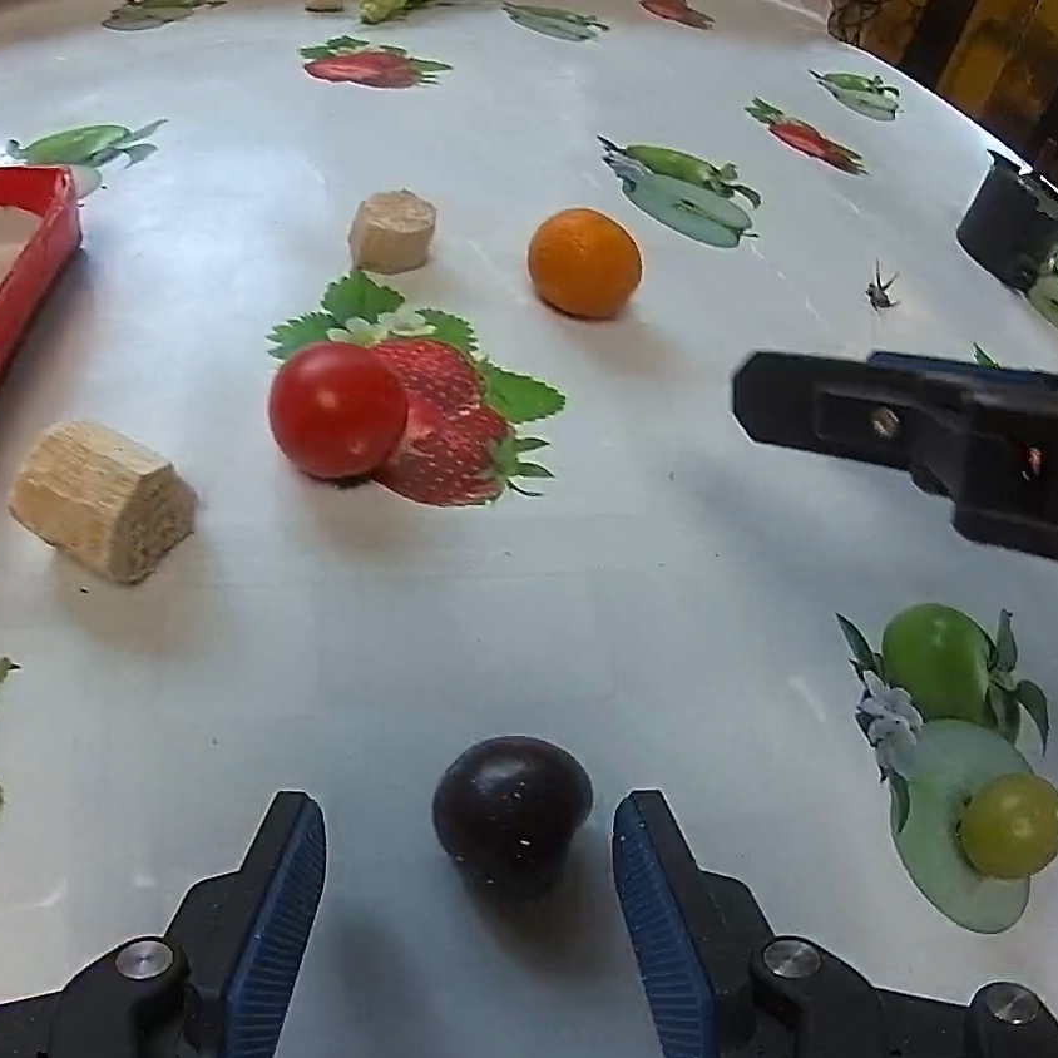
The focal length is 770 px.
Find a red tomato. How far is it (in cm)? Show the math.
Position in the image: (334, 398)
Endpoints: (268, 411), (406, 411)
Span in the image = 406 - 268 = 138 px
True span ≈ 3.1 cm
Distance = focal length × true span / span in the image = 770 × 3.1 / 138 = 17.3 cm
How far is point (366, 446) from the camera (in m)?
0.165
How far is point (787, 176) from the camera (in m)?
0.330
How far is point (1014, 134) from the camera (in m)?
0.920
